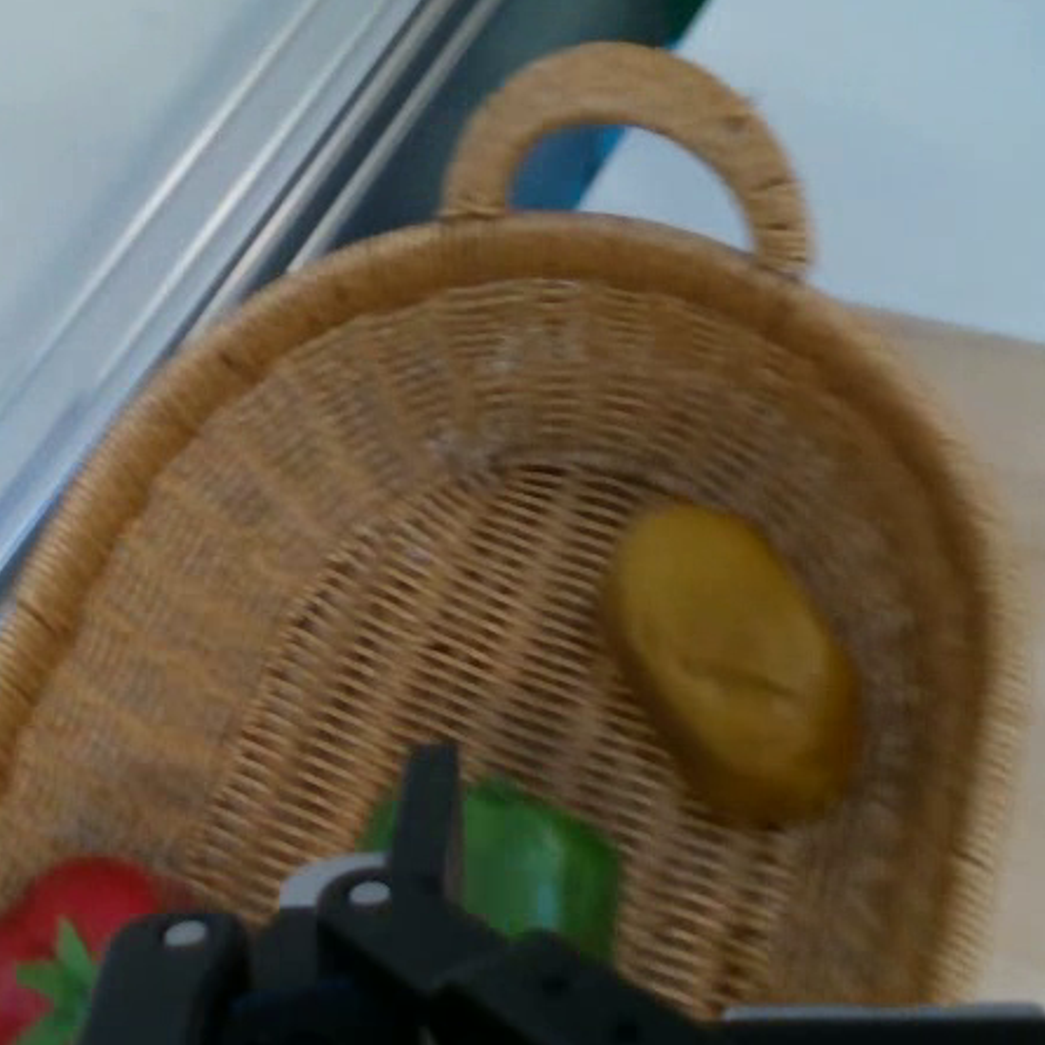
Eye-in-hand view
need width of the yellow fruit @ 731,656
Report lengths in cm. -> 5.2 centimeters.
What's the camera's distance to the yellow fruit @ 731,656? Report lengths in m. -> 0.377 meters.
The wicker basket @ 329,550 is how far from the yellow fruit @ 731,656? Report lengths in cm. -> 15.2 centimeters.
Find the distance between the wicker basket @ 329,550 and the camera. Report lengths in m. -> 0.469 meters.
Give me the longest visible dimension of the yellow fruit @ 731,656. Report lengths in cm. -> 9.3 centimeters.
